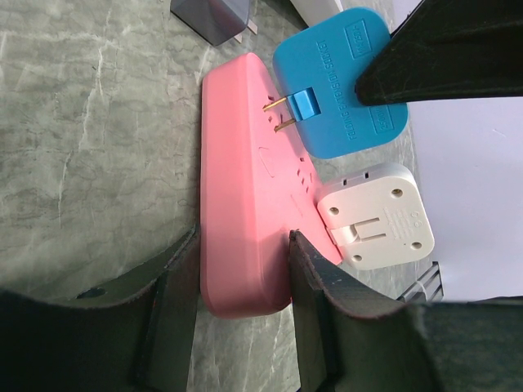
Input: In the camera image, which one lacks the other on its left side: the pink power strip or the white adapter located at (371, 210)?
Output: The pink power strip.
Input: Within the frame, could more equal-width items be lined up side by side to the left of the white adapter than to its right?
Output: Yes.
